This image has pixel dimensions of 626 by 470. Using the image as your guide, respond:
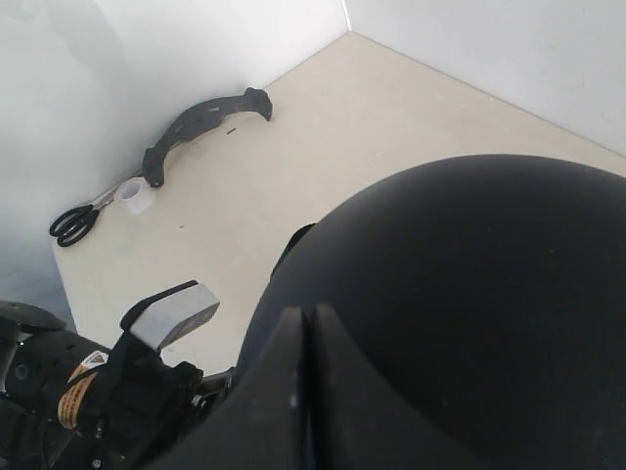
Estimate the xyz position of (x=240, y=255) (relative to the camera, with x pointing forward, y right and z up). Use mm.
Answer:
(648, -96, -55)

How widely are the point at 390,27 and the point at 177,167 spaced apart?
417 mm

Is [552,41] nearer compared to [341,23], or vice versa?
[552,41]

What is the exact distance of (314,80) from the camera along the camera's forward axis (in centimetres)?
83.2

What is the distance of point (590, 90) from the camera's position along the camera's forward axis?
55.7 centimetres

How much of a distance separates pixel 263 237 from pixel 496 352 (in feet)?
1.860

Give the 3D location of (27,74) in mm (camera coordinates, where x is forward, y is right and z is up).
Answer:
(659, -384, 189)

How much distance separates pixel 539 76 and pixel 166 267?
1.796ft

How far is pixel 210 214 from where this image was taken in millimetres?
711

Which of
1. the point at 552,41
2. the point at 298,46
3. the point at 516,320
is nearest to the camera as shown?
the point at 516,320

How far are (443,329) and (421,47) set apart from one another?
2.372 ft

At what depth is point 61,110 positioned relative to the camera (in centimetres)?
71.0

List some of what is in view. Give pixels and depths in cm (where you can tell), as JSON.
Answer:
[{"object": "tape roll", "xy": [133, 196], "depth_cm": 75.4}, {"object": "helmet", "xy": [469, 295]}]

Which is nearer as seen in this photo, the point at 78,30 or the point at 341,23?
the point at 78,30

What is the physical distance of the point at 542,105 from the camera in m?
0.626

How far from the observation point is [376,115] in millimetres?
732

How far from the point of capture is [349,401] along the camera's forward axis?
76 mm

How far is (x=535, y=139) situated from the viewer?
0.611m
